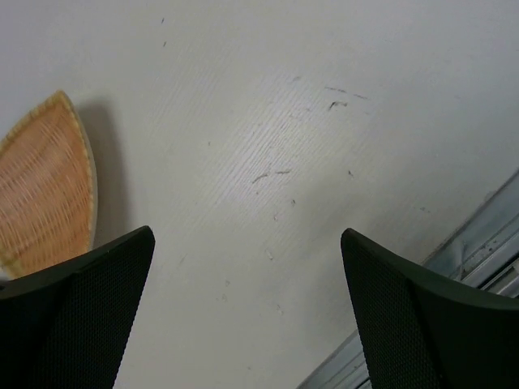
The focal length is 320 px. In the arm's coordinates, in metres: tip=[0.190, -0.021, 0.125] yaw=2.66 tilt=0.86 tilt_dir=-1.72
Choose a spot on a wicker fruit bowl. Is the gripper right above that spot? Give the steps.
Wicker fruit bowl: pixel (47, 169)
Where the gripper would land: (301, 208)
Offset right in the picture ≈ -0.257 m
Offset up in the picture ≈ 0.028 m
Picture right, in the arm's axes = (cos(yaw), sin(yaw)) = (cos(2.66), sin(2.66)) = (-0.886, 0.463)
Picture up, in the arm's axes = (-sin(yaw), cos(yaw)) = (-0.463, -0.886)
Move = offset right × picture right + offset up × picture up = -0.257 × (-0.886, 0.463) + 0.028 × (-0.463, -0.886) = (0.215, -0.144) m
New position = tip + move = (0.190, -0.021) + (0.215, -0.144) = (0.405, -0.165) m
Distance to move = √(0.215² + (-0.144)²) = 0.259 m
Lined up (within 0.02 m)? 0.259 ≥ 0.02, so no
